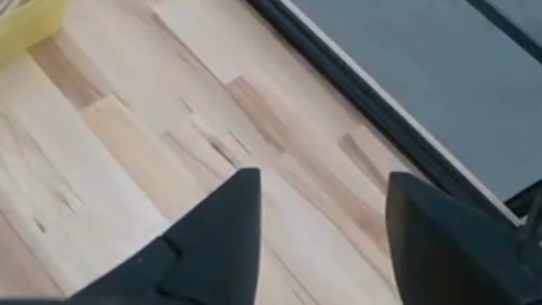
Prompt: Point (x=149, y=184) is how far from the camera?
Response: 48.3 centimeters.

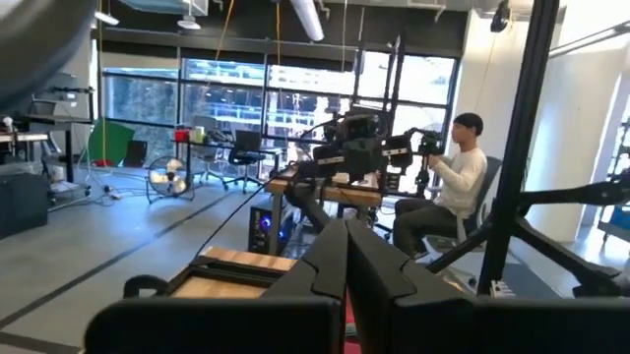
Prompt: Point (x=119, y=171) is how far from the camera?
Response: 523.6 centimeters.

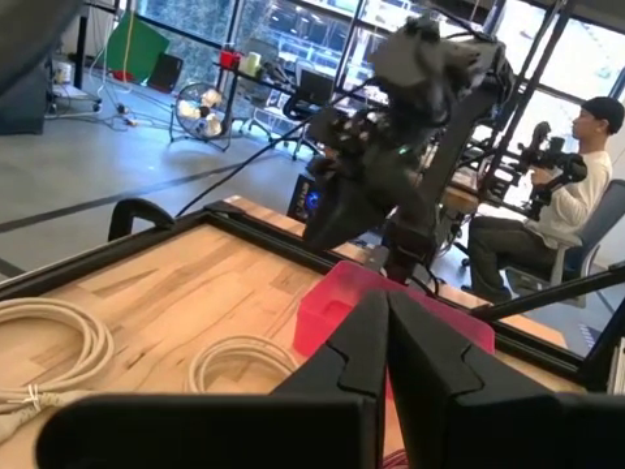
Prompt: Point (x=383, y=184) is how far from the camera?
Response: 39.4 centimeters.

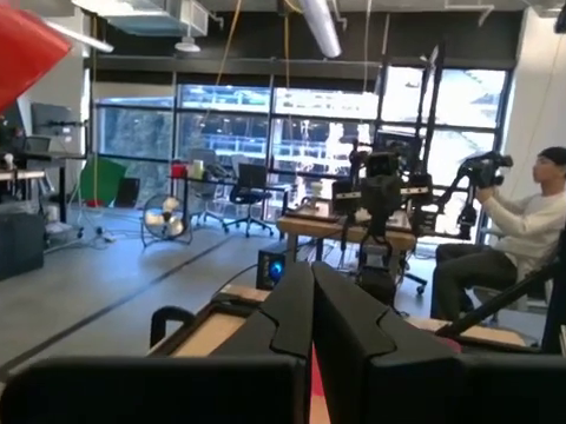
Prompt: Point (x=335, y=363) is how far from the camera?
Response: 7.8 centimeters.

